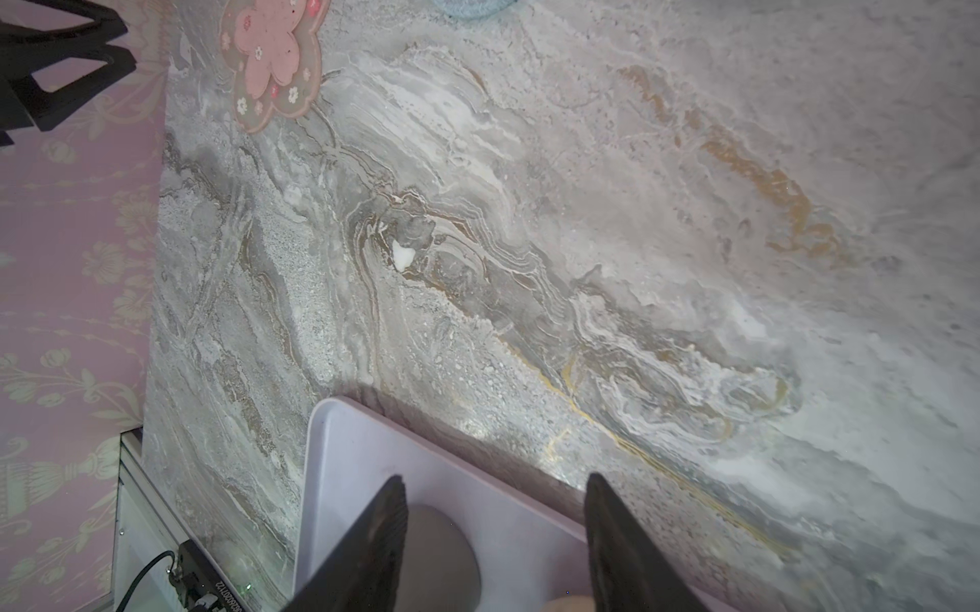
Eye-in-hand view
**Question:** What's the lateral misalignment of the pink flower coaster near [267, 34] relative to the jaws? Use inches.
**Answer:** left: 7.5

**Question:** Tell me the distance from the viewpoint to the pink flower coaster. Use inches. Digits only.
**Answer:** 11.6

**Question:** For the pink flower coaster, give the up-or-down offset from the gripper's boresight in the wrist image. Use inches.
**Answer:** up: 5.7

